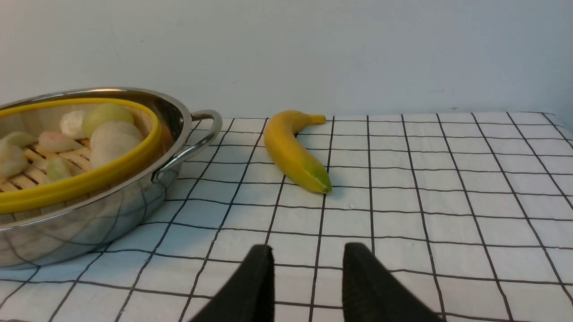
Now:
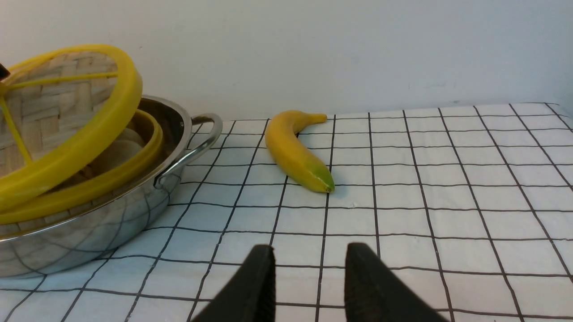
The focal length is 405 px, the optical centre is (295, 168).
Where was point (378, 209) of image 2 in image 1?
[375, 211]
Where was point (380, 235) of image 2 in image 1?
[376, 237]
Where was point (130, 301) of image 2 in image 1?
[124, 295]
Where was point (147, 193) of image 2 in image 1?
[144, 187]
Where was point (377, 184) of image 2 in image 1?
[373, 187]
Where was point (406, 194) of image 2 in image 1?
[402, 197]
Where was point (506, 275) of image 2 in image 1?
[499, 281]
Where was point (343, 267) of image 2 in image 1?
[338, 268]
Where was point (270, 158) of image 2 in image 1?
[268, 158]
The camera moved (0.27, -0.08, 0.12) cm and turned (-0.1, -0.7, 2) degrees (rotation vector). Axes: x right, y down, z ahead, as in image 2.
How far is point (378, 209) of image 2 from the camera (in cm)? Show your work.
Same point in image 1: (375, 211)
Lens distortion: small
Without the rotation = (375, 211) rotated by (0.1, 0.7, -2) degrees = (382, 207)
Shift in x = 382 - 378 = 4 px, too small to triangulate
Depth ~ 36.9 cm
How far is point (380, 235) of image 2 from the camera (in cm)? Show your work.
Same point in image 1: (376, 237)
Lens distortion: small
Without the rotation = (376, 237) rotated by (0.1, 0.7, -2) degrees = (383, 233)
Shift in x = 383 - 380 = 3 px, too small to triangulate
Depth ~ 34.0 cm
